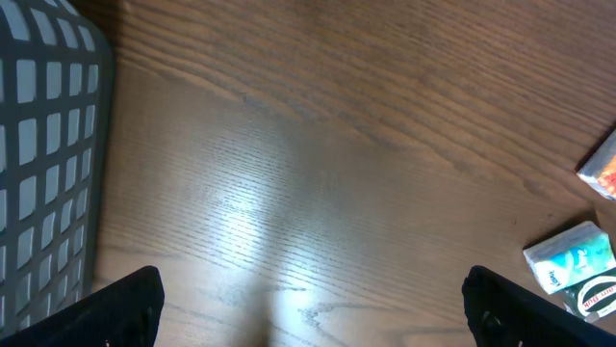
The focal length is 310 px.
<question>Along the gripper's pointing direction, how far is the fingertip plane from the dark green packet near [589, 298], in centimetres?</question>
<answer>Along where the gripper points, the separation between its tips and the dark green packet near [589, 298] is 18.1 centimetres.</answer>
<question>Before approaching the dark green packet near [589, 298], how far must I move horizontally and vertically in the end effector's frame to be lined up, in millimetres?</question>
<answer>To center the dark green packet near [589, 298] on the tool axis, the gripper moves 315 millimetres to the right and 206 millimetres down.</answer>
